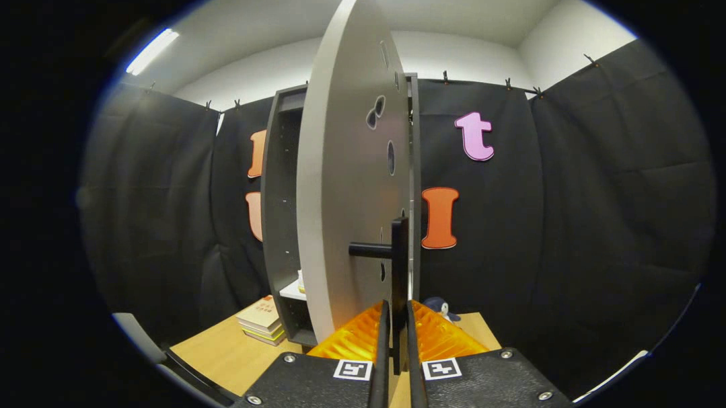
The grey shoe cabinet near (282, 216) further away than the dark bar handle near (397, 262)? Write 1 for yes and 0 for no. 1
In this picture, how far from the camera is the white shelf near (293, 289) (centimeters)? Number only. 53.2
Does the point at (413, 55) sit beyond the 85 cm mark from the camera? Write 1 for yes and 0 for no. 1
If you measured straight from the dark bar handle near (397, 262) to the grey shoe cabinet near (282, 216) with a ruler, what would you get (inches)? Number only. 20.2
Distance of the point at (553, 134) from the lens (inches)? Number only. 28.4
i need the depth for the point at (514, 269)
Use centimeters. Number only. 81.0
